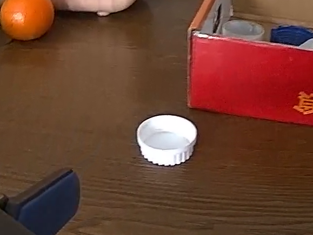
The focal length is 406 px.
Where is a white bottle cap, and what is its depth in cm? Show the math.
Position in the image: (167, 139)
Edges: (136, 140), (196, 140)
Span in pixels = 196 - 136 = 60 px
True span ≈ 4.2 cm
Distance from the camera = focal length · true span / span in pixels = 406 · 4.2 / 60 = 28.4 cm
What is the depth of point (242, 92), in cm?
31.5
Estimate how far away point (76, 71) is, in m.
0.374
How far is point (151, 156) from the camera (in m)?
0.270
